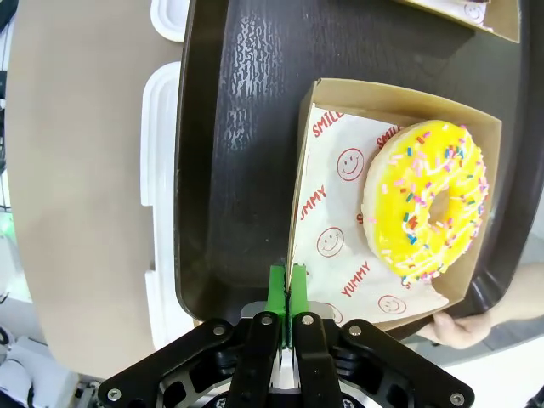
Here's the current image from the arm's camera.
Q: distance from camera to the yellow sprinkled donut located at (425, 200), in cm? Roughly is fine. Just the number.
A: 14
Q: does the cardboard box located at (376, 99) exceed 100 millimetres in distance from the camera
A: yes
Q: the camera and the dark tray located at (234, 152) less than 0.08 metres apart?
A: no
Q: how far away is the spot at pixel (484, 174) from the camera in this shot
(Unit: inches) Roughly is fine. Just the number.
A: 6
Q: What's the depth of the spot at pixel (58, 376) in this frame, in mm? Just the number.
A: 1329
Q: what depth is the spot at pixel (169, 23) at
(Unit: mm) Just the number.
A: 305
